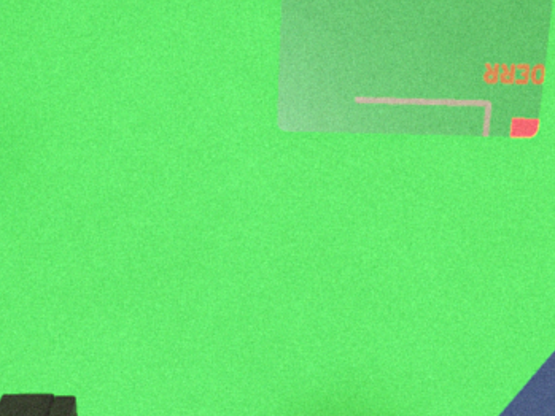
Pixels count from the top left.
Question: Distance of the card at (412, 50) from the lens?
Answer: About 34.4 centimetres.

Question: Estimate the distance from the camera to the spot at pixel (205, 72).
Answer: About 34.6 centimetres.

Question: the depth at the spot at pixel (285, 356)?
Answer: About 38.0 centimetres.

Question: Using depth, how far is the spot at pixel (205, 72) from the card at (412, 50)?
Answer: About 6.7 centimetres.

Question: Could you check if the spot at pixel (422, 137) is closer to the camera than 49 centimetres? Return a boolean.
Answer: True

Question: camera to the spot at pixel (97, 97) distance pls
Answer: About 34.9 centimetres.

